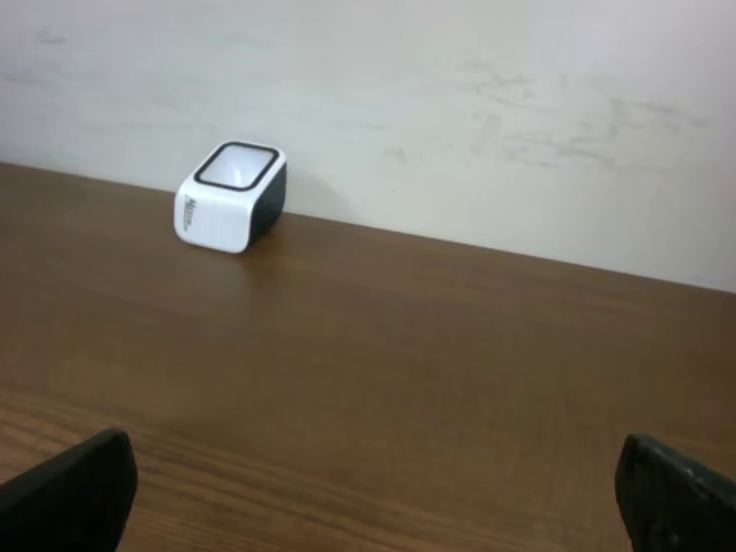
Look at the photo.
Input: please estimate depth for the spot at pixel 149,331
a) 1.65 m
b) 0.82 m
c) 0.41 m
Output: c
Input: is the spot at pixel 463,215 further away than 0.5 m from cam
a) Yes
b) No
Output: a
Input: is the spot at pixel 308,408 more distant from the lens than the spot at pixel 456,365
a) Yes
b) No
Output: b
